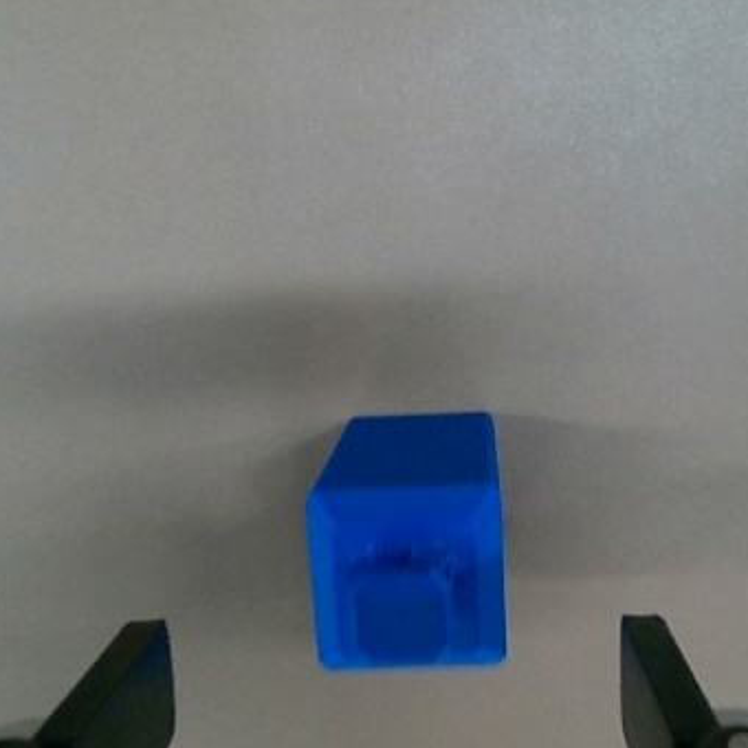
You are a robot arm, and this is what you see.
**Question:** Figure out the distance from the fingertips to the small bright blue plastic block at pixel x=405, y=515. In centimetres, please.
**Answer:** 4.0

